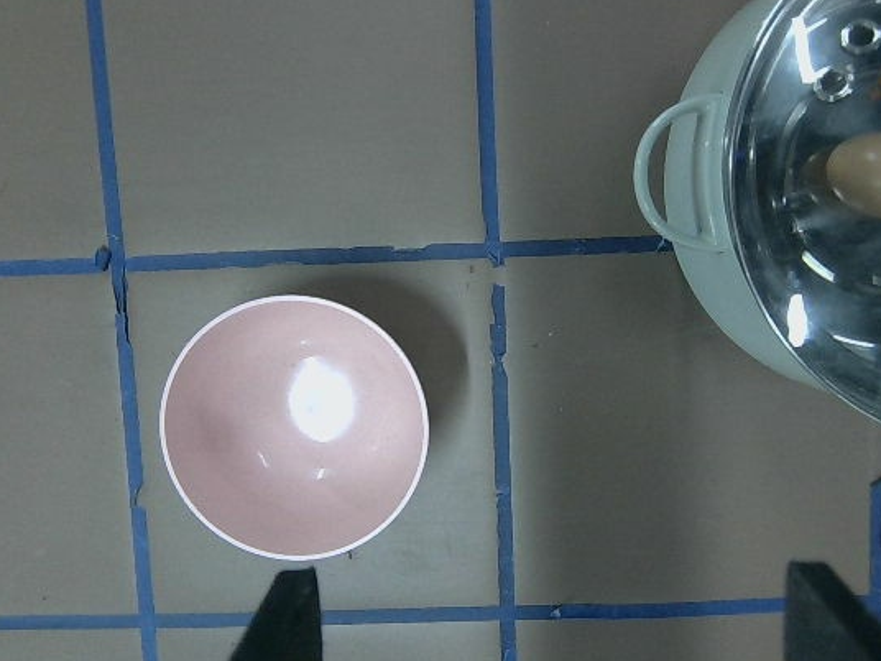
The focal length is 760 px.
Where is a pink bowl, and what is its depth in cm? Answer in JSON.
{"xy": [295, 421], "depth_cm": 47.9}
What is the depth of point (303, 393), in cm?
47.8
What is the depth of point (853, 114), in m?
0.41
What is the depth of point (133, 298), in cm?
48.3
